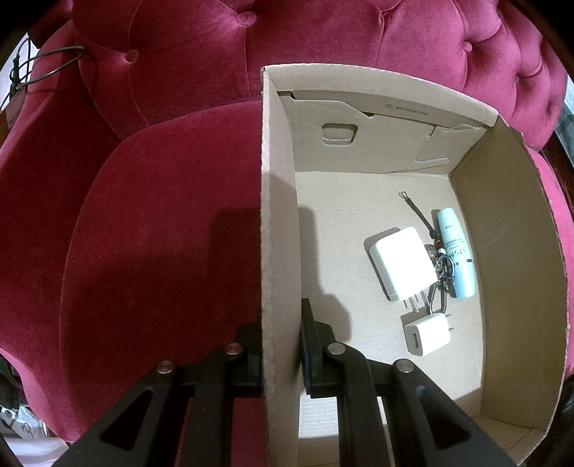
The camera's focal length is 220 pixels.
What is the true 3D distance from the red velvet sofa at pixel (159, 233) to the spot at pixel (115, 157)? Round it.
21 centimeters
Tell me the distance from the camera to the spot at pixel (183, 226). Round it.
21 centimeters
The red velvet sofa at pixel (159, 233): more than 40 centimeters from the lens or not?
Nope
